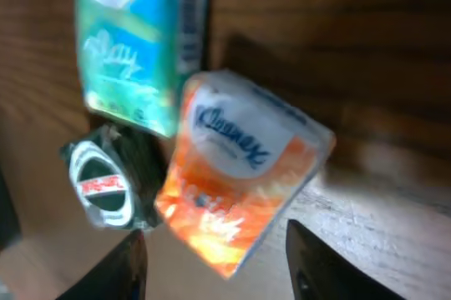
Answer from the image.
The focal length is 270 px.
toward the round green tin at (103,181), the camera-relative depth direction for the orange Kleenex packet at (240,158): farther
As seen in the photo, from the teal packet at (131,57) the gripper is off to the right.
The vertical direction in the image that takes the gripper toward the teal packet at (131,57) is up.
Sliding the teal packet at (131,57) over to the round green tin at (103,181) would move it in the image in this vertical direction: down.
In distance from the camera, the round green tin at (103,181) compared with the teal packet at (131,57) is farther.
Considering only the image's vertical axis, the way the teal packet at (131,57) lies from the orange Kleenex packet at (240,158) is up.
